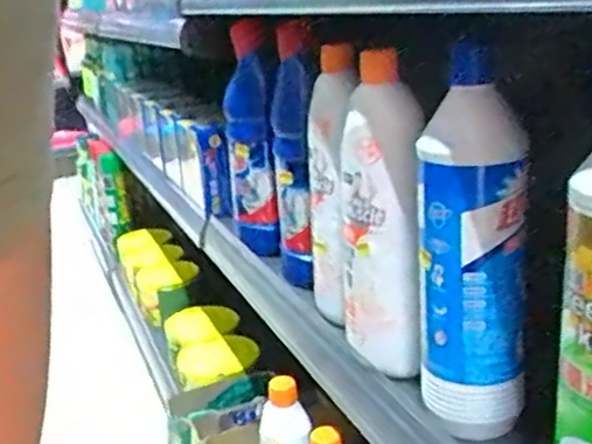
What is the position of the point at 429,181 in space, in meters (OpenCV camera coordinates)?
(0.087, -0.026, 0.472)

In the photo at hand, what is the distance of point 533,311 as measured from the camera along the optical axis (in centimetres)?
47.2

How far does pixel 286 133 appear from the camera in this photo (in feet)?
2.48

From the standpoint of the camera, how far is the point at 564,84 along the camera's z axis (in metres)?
0.36

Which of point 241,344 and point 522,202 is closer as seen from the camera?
point 522,202

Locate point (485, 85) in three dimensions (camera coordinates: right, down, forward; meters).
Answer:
(0.116, -0.083, 0.445)

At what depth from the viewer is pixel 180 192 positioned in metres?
1.17

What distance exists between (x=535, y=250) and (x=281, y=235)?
1.232 feet

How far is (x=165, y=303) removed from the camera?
62.87 inches

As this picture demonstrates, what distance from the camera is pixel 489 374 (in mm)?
475

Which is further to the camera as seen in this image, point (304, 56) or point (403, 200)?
point (304, 56)

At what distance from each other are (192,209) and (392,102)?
2.087ft

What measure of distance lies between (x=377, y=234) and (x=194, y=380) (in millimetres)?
671

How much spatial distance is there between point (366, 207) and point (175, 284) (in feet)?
3.62

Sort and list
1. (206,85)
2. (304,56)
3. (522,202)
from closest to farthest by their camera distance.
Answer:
(522,202)
(304,56)
(206,85)

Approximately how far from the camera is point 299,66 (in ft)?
2.33

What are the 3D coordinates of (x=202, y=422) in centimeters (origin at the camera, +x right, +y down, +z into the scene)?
(-13.1, 28.2, 101.4)

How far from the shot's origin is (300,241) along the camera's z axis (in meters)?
0.77

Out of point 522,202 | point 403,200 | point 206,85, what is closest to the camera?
point 522,202

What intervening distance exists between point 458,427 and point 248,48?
50.1 cm

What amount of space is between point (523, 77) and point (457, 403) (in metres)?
0.23

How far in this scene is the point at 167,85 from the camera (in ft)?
3.79
